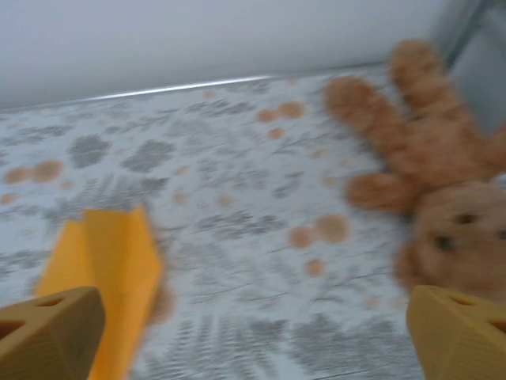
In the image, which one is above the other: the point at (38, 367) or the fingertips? the fingertips
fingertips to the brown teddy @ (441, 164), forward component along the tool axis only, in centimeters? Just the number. 24.2
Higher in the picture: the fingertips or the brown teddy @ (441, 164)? the brown teddy @ (441, 164)
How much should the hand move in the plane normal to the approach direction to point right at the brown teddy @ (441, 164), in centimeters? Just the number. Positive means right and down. [+20.1, +5.1]
